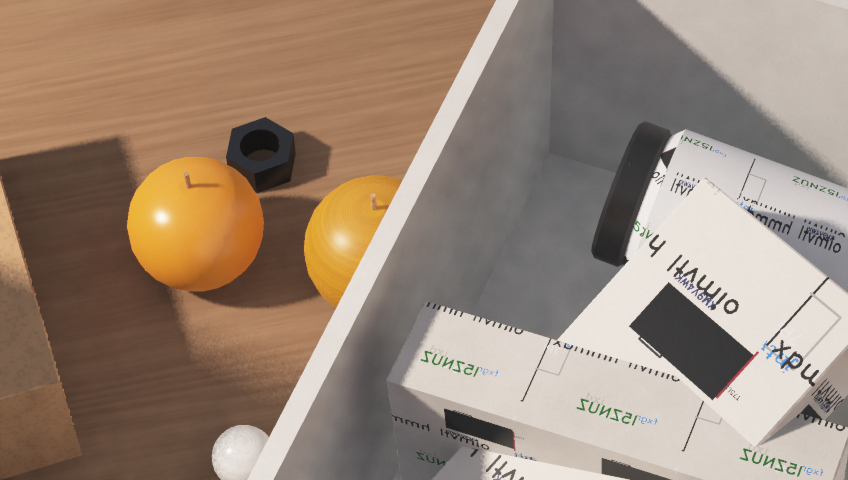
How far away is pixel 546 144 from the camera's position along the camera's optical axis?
1.143 metres

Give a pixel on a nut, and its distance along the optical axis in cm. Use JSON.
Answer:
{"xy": [262, 140], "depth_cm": 115.9}

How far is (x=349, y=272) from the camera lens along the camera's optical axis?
1.056 metres

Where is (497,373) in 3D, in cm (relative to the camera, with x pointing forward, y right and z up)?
(90.2, 3.0, -5.4)

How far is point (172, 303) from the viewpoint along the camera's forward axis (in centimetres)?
111.1

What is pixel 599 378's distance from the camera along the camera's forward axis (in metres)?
0.898

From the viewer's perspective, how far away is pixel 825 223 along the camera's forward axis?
949 millimetres

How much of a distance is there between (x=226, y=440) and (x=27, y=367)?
0.097 metres

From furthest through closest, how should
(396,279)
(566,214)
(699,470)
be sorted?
(566,214) → (396,279) → (699,470)

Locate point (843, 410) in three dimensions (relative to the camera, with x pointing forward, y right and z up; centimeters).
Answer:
(106.1, 19.9, -8.1)

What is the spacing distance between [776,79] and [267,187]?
27.1 centimetres

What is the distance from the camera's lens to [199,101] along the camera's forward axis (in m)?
1.185

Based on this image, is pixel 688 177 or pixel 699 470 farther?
pixel 688 177

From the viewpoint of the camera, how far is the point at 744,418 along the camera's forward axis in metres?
0.879

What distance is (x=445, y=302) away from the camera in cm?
103.8

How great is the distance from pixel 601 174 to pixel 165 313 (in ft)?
0.764

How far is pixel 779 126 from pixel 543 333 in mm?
151

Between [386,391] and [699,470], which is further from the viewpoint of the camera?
[386,391]
